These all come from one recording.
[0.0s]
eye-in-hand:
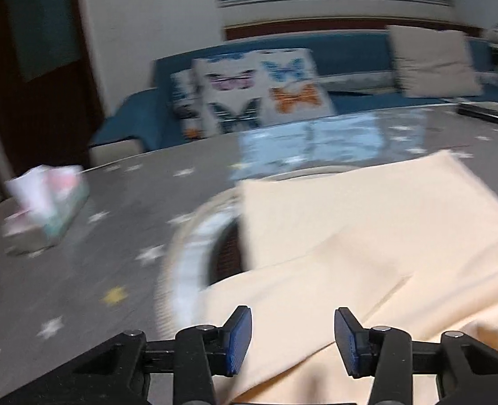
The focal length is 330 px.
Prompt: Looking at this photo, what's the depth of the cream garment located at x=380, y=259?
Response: 0.27m

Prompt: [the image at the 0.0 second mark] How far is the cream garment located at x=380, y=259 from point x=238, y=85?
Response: 1.35m

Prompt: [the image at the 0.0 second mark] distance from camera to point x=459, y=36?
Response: 1.64m

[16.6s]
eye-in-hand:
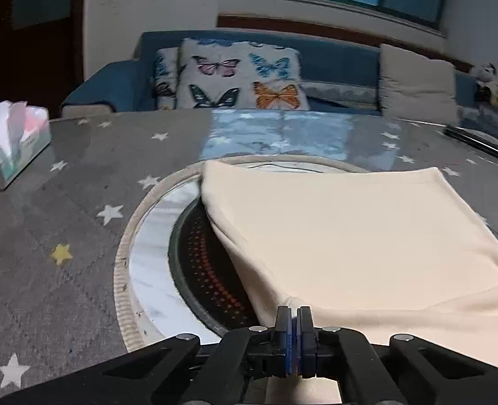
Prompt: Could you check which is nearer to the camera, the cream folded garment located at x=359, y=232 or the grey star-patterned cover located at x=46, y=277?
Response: the grey star-patterned cover

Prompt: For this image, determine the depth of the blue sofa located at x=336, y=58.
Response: 1.75m

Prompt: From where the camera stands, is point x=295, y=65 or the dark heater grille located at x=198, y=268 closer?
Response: the dark heater grille located at x=198, y=268

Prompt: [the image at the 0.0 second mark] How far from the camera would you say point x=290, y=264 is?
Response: 0.28m

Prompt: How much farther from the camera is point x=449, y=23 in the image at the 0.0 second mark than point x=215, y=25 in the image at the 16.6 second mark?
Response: 0.35m

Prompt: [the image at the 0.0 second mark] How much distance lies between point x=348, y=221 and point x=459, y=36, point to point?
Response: 2.13m

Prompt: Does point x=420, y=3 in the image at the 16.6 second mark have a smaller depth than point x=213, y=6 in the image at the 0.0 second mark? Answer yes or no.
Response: no

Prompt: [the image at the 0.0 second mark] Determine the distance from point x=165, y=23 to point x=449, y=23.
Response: 2.22m

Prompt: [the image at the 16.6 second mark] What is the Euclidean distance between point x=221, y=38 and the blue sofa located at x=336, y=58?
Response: 0.66m

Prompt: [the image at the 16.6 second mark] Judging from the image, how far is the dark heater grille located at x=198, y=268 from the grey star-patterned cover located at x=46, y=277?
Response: 0.12m

